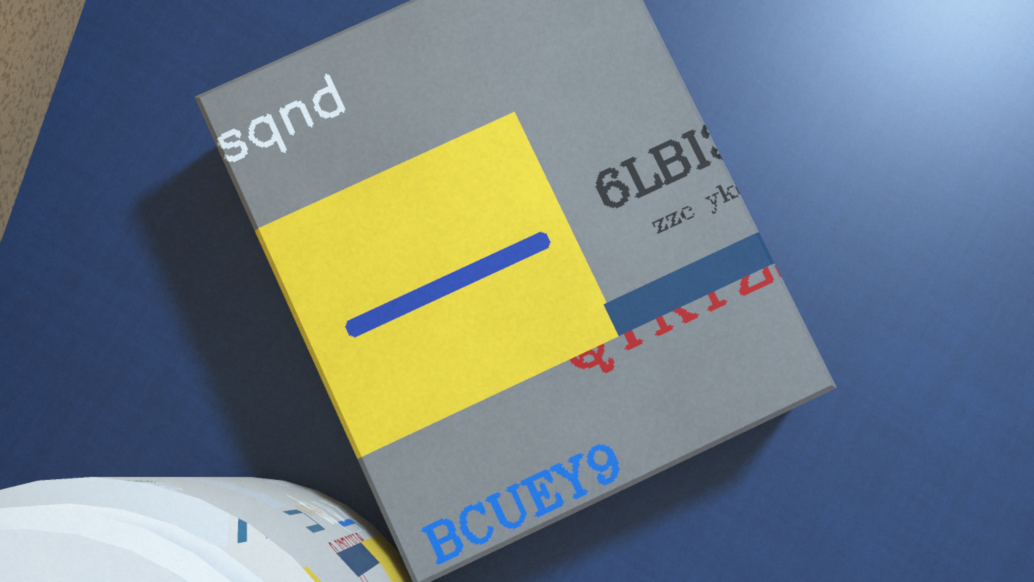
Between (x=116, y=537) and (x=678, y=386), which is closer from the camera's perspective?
(x=116, y=537)

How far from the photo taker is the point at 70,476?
240 millimetres

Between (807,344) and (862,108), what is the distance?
0.057 m

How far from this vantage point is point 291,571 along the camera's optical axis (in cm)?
14.3

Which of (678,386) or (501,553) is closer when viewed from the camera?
(678,386)

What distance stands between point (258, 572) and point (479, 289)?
0.084 metres

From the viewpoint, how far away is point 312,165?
0.220 m

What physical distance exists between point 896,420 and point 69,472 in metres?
0.148

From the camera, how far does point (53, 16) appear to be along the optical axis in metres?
0.240

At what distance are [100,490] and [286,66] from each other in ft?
0.321

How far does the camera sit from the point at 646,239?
0.219 m

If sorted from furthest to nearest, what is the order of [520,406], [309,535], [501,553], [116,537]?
[501,553] > [520,406] > [309,535] > [116,537]

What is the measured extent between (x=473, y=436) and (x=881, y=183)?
9.2 centimetres

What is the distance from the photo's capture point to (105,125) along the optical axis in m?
0.249

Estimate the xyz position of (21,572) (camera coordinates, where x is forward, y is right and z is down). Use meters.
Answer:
(0.124, -0.045, 0.026)

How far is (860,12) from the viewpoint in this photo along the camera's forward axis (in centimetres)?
25.3

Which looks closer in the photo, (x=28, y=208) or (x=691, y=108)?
(x=691, y=108)

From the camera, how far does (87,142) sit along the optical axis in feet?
0.815

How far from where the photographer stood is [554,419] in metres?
0.215

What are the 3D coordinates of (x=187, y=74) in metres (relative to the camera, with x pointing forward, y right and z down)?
(0.250, -0.061, -0.040)

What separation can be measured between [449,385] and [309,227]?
34mm

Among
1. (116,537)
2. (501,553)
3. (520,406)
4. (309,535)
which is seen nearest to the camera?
(116,537)

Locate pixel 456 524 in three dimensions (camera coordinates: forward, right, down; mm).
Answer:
(212, -9, 36)
